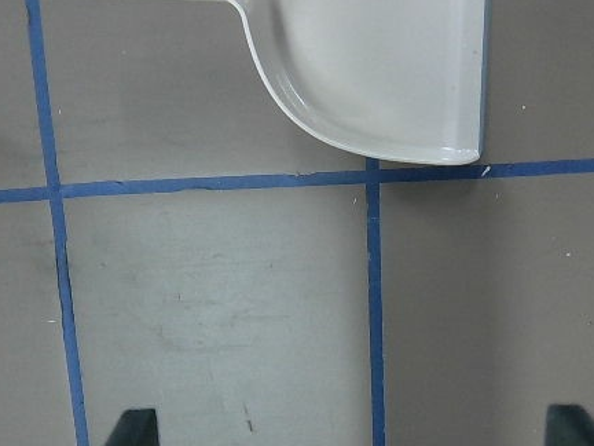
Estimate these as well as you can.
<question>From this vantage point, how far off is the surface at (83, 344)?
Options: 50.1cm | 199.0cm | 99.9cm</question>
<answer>50.1cm</answer>
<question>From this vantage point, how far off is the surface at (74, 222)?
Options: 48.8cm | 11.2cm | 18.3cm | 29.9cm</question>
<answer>48.8cm</answer>
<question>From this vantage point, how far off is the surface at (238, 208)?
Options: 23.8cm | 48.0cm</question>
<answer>48.0cm</answer>
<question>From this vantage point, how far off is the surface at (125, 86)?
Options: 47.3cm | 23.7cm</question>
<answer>47.3cm</answer>
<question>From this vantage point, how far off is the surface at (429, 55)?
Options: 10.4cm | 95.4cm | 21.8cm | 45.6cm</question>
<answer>45.6cm</answer>
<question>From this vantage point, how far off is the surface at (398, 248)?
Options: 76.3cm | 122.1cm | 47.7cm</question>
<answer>47.7cm</answer>
